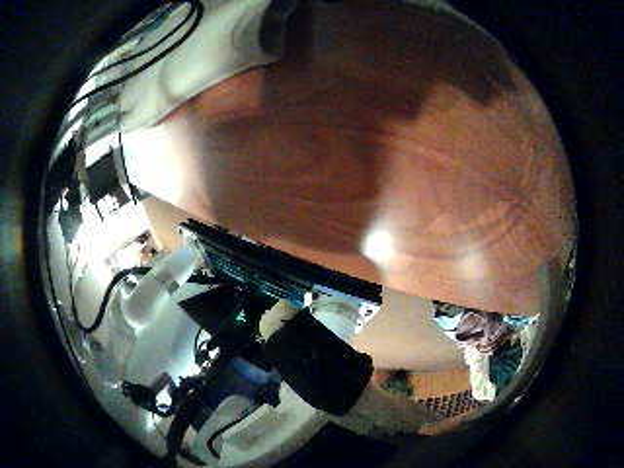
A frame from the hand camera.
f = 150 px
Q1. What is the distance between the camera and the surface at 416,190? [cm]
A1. Approximately 7.7 cm

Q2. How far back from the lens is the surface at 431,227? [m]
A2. Approximately 0.083 m

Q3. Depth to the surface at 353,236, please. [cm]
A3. Approximately 11.4 cm

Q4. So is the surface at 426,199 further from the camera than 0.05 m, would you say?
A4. Yep

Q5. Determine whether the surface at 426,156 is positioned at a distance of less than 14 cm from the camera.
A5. Yep

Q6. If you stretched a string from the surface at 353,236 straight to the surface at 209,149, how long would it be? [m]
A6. Approximately 0.163 m

